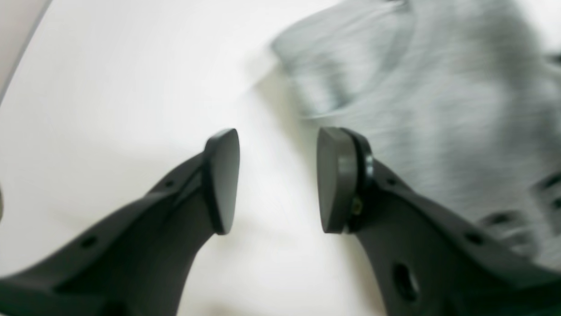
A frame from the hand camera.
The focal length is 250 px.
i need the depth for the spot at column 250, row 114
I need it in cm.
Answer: In camera coordinates, the spot at column 250, row 114 has a depth of 21 cm.
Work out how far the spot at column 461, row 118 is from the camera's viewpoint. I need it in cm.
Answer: Seen from the camera, the spot at column 461, row 118 lies at a depth of 18 cm.
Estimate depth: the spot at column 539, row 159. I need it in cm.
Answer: The spot at column 539, row 159 appears at a camera distance of 17 cm.
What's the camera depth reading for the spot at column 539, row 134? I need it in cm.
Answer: From where the picture was taken, the spot at column 539, row 134 is about 17 cm away.
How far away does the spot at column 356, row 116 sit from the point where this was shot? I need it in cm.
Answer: The spot at column 356, row 116 is at a depth of 20 cm.
